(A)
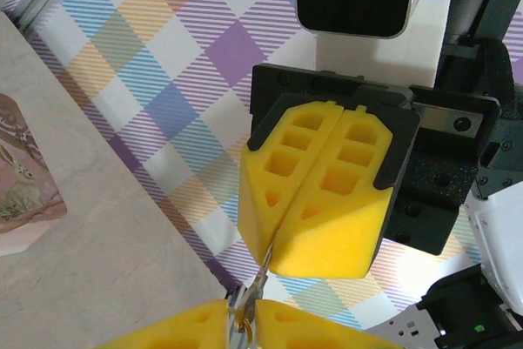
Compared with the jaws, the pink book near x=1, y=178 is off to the left.
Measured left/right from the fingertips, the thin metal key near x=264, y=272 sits 0.6 cm to the right.
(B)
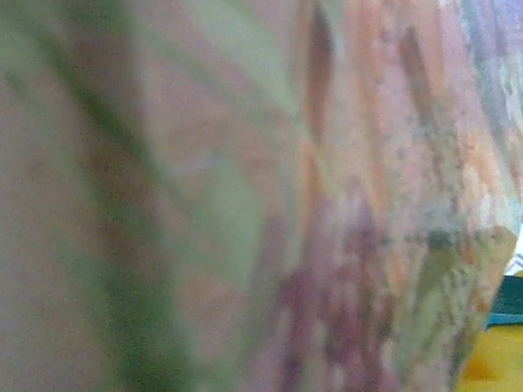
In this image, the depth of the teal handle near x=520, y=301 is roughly 12.5 cm.
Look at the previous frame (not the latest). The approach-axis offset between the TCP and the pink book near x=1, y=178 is 25.0 cm.
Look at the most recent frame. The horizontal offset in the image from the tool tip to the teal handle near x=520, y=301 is 7.3 cm to the right.
